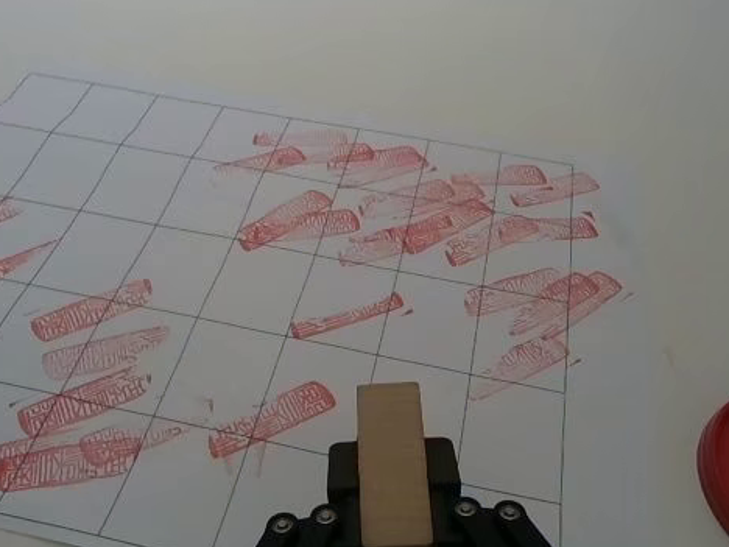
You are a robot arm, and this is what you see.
Input: Work out how far the stamp at (393, 479) is from the camera's viewpoint. Roughly is fine.
Output: 155 millimetres.
Input: Work out how far the point at (726, 70) is from the camera's viewpoint. Roughly is fine.
Output: 319 millimetres.
Input: Work out how far the point at (436, 200) is from the camera's viewpoint. Roughly is fine.
Output: 260 millimetres.
Input: Work out how far the point at (536, 24) is from the camera's viewpoint. Roughly is fine.
Output: 335 millimetres.
Input: Work out how far the point at (147, 285) is from the camera's viewpoint. Roughly is fine.
Output: 230 millimetres.
Input: Work out how far the point at (658, 80) is from the camera's viewpoint. Roughly is fine.
Output: 313 millimetres.
